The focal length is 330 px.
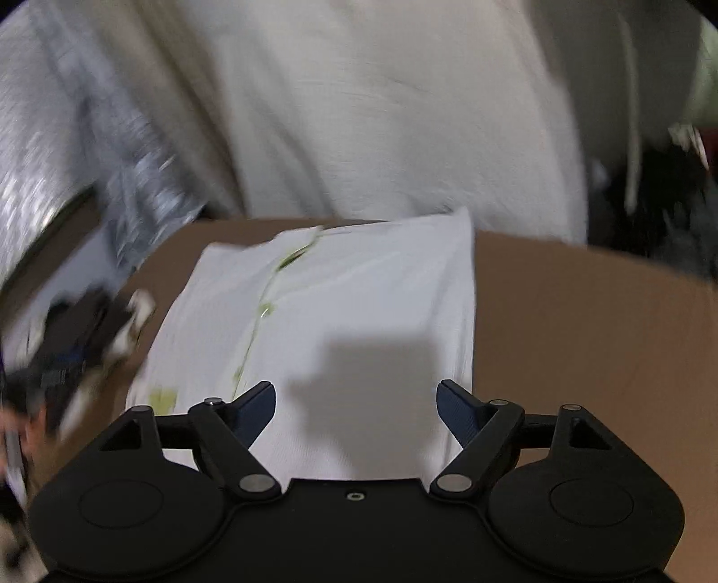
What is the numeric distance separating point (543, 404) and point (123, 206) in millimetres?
1285

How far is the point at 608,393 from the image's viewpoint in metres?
0.234

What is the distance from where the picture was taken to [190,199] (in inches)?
41.62

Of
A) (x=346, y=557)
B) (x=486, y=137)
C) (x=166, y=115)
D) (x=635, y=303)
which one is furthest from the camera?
(x=166, y=115)

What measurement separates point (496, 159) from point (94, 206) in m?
1.227

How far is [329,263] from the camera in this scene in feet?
1.532

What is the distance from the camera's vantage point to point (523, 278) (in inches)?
13.66

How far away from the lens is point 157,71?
750 mm

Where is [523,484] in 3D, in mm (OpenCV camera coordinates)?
(31, 33, 53)

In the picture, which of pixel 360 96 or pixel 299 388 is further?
pixel 360 96

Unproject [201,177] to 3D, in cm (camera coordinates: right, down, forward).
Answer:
(-57.3, -48.3, 101.4)

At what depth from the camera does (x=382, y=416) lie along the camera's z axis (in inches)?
12.05

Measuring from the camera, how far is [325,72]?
49.3cm

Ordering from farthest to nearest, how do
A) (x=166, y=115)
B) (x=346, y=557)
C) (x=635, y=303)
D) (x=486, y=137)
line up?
(x=166, y=115) > (x=486, y=137) > (x=635, y=303) > (x=346, y=557)

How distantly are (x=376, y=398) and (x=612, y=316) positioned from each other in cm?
26.0

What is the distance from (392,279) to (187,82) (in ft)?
3.607

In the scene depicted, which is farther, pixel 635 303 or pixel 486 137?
pixel 486 137

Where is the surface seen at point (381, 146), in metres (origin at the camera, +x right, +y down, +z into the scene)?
(0.032, -0.303, 0.554)

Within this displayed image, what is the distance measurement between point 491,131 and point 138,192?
3.646ft

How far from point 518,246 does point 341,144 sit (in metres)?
0.385

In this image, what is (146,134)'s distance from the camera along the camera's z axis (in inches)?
33.58

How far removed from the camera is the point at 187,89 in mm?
851

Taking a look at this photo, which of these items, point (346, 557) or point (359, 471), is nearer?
point (346, 557)
